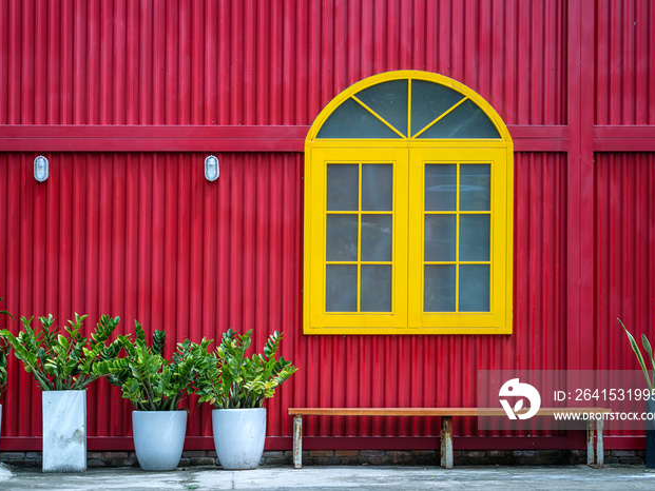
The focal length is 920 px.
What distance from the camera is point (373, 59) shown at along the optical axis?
9.06 metres

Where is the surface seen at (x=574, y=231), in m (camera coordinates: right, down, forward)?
(2.41, -0.14, 9.04)

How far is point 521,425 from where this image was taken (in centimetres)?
897

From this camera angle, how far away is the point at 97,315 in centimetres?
890

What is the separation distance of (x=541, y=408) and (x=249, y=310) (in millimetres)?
2976

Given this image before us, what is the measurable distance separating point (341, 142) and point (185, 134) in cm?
152

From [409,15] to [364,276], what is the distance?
2.62 m

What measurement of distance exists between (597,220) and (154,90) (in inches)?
179

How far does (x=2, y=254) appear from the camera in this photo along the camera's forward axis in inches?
349

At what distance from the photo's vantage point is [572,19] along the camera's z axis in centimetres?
915

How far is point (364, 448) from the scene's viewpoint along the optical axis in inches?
349

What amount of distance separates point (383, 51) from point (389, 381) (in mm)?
3236

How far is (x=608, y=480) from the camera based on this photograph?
26.2 feet

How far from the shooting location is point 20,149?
29.1 feet

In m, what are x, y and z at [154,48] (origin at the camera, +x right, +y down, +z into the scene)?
(-1.69, -1.92, 8.99)

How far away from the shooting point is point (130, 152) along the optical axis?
892 cm

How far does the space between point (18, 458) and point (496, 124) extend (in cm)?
562

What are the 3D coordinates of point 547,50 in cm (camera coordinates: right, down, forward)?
(218, -194, 916)
